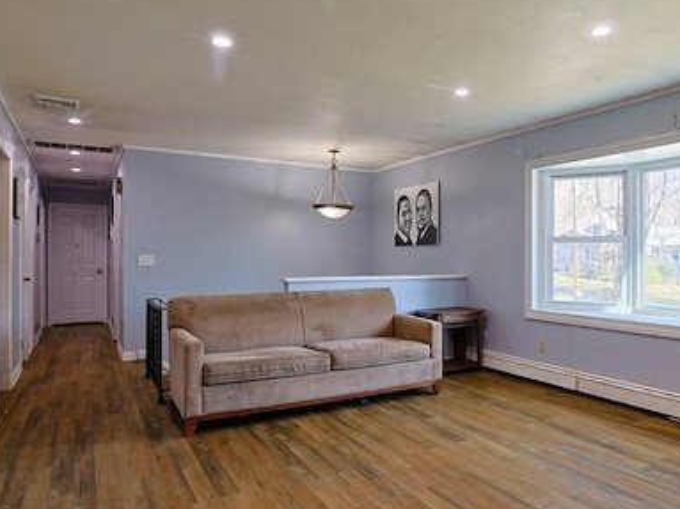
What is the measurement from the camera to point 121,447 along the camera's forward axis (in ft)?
11.4

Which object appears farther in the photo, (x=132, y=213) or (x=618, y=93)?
(x=132, y=213)

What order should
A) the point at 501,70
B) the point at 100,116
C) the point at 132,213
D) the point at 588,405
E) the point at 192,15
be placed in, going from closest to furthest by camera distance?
the point at 192,15, the point at 501,70, the point at 588,405, the point at 100,116, the point at 132,213

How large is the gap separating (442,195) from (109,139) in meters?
3.64

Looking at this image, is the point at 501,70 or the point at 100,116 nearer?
the point at 501,70

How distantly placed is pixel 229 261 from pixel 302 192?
52.4 inches

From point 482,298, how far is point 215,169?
3.56 meters

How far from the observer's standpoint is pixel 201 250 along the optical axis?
6.50 metres

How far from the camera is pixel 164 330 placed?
555cm

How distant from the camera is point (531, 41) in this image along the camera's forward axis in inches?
111

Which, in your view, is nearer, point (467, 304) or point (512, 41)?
point (512, 41)

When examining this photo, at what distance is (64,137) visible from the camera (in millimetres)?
5887

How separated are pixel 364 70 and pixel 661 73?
1.97 meters

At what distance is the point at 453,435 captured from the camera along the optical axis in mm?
3398

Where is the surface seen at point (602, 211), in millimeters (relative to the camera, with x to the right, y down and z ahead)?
(2377, -383, 4365)

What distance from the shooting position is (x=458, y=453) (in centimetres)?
309

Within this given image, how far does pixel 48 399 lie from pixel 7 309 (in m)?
0.89

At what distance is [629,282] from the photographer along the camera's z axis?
13.5 feet

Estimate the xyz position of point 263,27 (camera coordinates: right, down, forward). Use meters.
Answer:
(-0.38, -1.21, 2.85)

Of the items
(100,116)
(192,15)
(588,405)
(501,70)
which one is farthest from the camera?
(100,116)

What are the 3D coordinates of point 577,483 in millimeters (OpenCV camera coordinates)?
(1257, 1209, 2572)

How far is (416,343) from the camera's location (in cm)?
447

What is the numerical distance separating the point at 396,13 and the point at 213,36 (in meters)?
1.05
